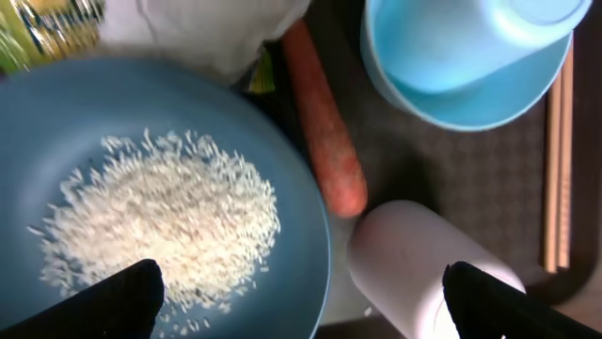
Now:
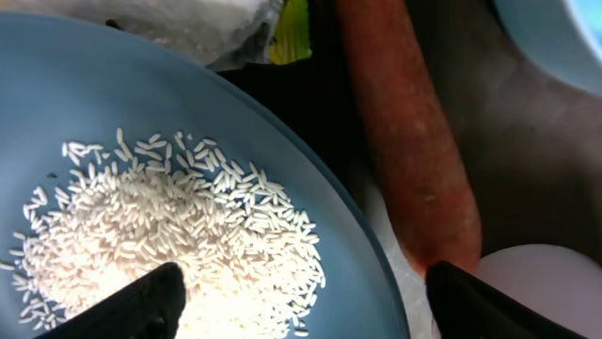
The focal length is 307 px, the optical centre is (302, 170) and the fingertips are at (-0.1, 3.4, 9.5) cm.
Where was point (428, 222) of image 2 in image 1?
[337, 177]
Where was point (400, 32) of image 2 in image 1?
[319, 79]
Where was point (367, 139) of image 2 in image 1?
[304, 134]
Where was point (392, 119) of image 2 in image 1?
[317, 122]
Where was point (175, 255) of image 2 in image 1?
[183, 209]
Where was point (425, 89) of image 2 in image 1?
[333, 109]
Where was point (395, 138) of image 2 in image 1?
[318, 132]
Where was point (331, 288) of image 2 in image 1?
[284, 233]
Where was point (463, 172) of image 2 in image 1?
[354, 151]
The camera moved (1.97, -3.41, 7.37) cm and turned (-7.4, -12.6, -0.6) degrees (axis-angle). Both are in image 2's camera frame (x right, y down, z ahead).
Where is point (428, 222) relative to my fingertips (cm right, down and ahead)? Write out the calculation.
Same point in image 1: (337, 177)
Lens distortion: small
Without the rotation = (337, 177) rotated by (7.4, 12.6, 0.6) degrees = (409, 137)
Shift in y = 137 - 222 = -85 px
Pixels from centre = 137 - 170 = -33 px
Depth = (focal length × move down - pixels from centre × move ahead) / shift = (307 × (-3.41) - (-33) × 7.37) / (-85) = (-1046.87 - (-243.21)) / (-85) = -803.66 / (-85) = 9.5 cm
Right of the camera = (x - centre x) × depth / focal length = (428 - 302) × 9.5 / 307 = 3.9 cm
Down from the camera = (y - centre y) × depth / focal length = (222 - 170) × 9.5 / 307 = 1.6 cm
Offset = (right, down, depth) - fingertips = (3.9, 1.6, 9.5) - (-0.1, 3.4, 9.5) = (4.0, -1.8, 0.0) cm
Would the fingertips close on that exact spot? maybe
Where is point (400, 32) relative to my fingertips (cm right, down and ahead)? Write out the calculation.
Same point in image 1: (319, 79)
Lens distortion: small
Without the rotation = (319, 79) rotated by (7.4, 12.6, 0.6) degrees = (393, 30)
Shift in x = 393 - 400 = -7 px, too small to triangulate
Depth by eye ≈ 9.0 cm
Right of the camera = (x - centre x) × depth / focal length = (400 - 302) × 9.0 / 307 = 2.9 cm
Down from the camera = (y - centre y) × depth / focal length = (32 - 170) × 9.0 / 307 = -4.0 cm
Offset = (right, down, depth) - fingertips = (2.9, -4.0, 9.0) - (-0.1, 3.4, 9.5) = (3.0, -7.4, -0.5) cm
Would the fingertips close on that exact spot? no
